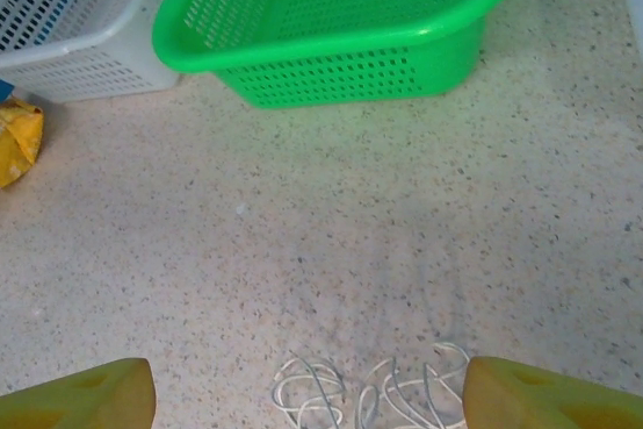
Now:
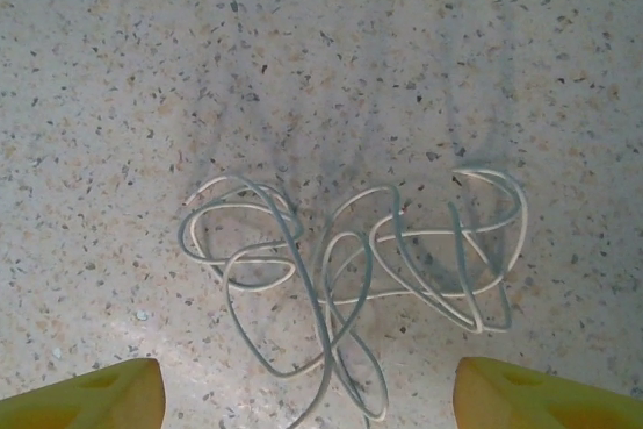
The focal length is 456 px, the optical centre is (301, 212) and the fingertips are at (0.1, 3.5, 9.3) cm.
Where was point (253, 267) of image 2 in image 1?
[317, 418]
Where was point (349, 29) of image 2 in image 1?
[365, 267]
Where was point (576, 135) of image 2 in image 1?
[504, 318]
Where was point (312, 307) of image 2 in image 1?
out of view
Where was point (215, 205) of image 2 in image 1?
[292, 376]
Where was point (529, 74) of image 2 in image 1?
[470, 285]
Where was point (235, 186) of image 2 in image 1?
[304, 365]
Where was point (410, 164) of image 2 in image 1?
[408, 344]
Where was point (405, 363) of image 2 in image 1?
out of view
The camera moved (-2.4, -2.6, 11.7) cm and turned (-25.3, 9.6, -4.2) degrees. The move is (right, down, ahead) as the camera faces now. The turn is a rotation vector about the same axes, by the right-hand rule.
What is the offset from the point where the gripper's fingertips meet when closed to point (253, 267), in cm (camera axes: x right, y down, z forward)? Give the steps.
Same point in image 1: (317, 418)
Lens distortion: small
With the camera's turn undone = (317, 418) rotated by (25.3, -9.6, 4.2) degrees = (234, 203)
Parallax in y = 203 - 267 = -64 px
Pixels from centre = 203 - 212 = -9 px
Depth = (focal length * move down - pixels from centre * move ahead) / parallax = (456 * (-2.6) - (-9) * 11.7) / (-64) = (-1185.6 - (-105.3)) / (-64) = -1080.3 / (-64) = 16.9 cm
Right of the camera = (x - centre x) * depth / focal length = (253 - 301) * 16.9 / 456 = -1.8 cm
Down from the camera = (y - centre y) * depth / focal length = (267 - 212) * 16.9 / 456 = 2.0 cm
From the fingertips = (right, down, depth) - fingertips = (-1.8, 2.0, 16.9) - (0.1, 3.5, 9.3) = (-1.9, -1.5, 7.6) cm
Between the fingers? no
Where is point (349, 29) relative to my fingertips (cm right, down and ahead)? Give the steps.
Same point in image 1: (365, 267)
Lens distortion: small
With the camera's turn undone = (365, 267) rotated by (25.3, -9.6, 4.2) degrees = (291, 62)
Parallax in x = 291 - 349 = -58 px
Pixels from centre = 291 - 301 = -10 px
Depth = (focal length * move right - pixels from centre * move ahead) / parallax = (456 * (-2.4) - (-10) * 11.7) / (-58) = (-1094.4 - (-117)) / (-58) = -977.4 / (-58) = 16.9 cm
Right of the camera = (x - centre x) * depth / focal length = (349 - 301) * 16.9 / 456 = 1.8 cm
Down from the camera = (y - centre y) * depth / focal length = (29 - 212) * 16.9 / 456 = -6.8 cm
From the fingertips = (right, down, depth) - fingertips = (1.8, -6.8, 16.9) - (0.1, 3.5, 9.3) = (1.7, -10.3, 7.6) cm
Between the fingers? no
